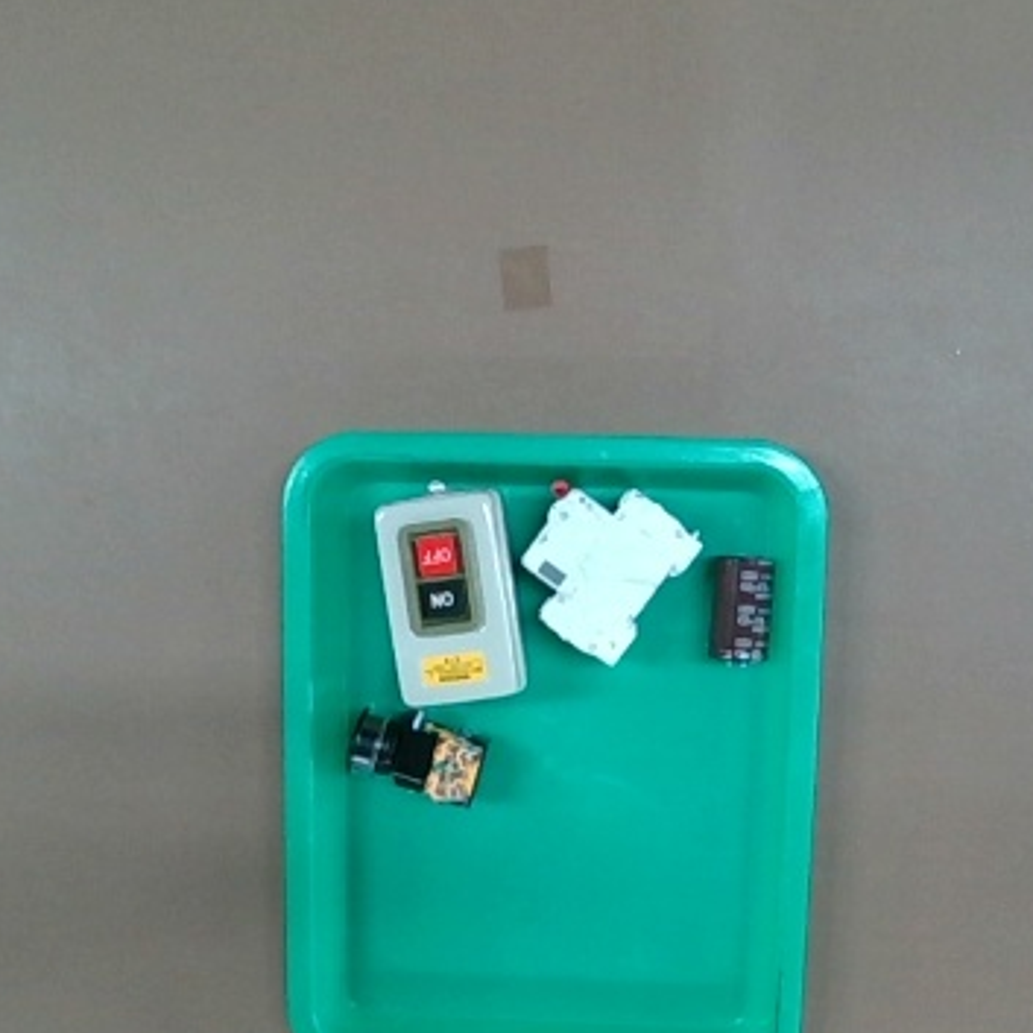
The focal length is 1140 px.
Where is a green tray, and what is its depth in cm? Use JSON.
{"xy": [592, 929], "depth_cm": 60.3}
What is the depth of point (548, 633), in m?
0.583
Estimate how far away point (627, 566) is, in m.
0.543
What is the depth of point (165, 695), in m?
0.600
